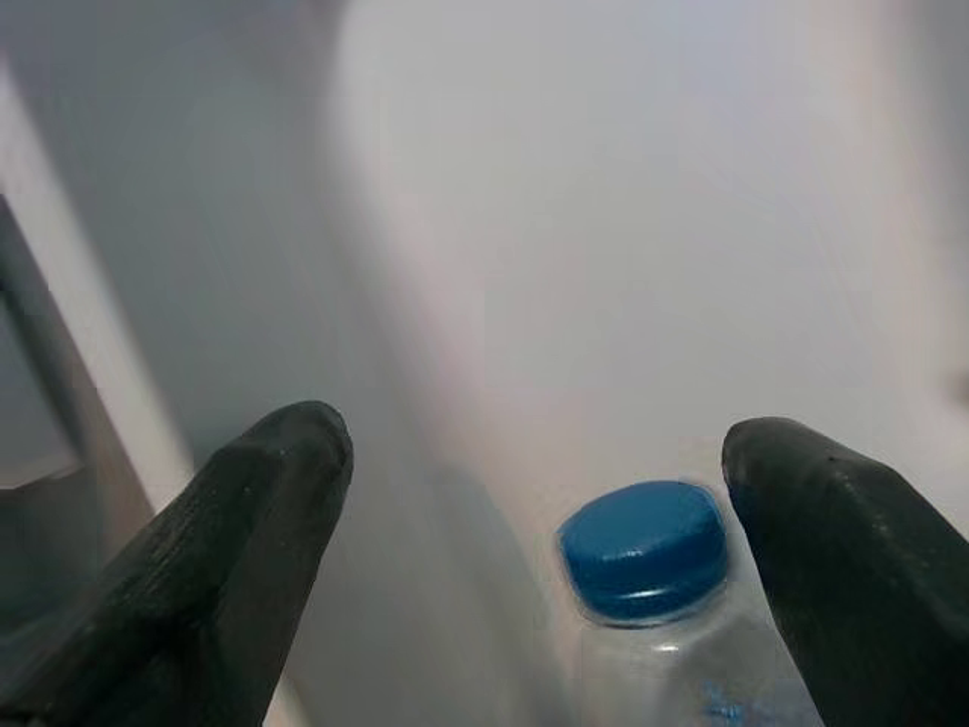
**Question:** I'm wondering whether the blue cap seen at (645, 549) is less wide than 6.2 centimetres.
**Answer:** yes

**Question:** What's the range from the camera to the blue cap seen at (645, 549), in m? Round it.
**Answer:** I'd say 0.10 metres.

